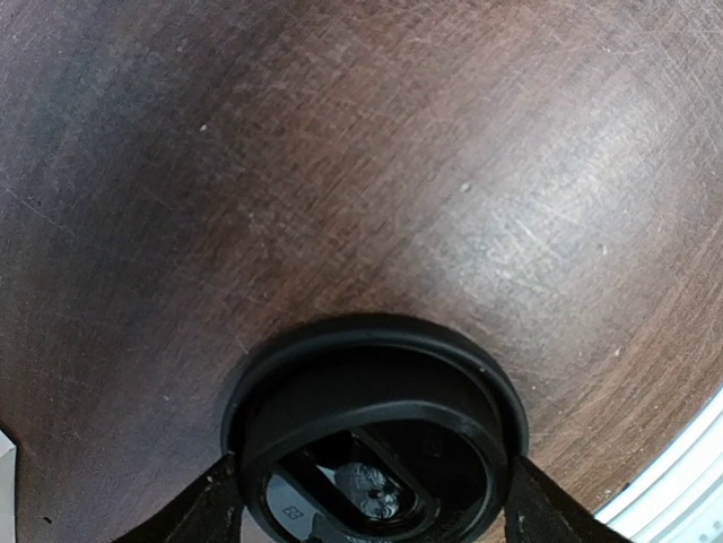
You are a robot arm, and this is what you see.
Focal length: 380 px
**So how far away from us is pixel (314, 372) in this picture in centimeters? Leave out the unit.**
8.8

**How far is pixel (572, 86) away from pixel (511, 299) in centimeters? Leave out the unit.**
5.7

**Depth to pixel (511, 299), please. [centimeters] Leave out the unit.**
9.2

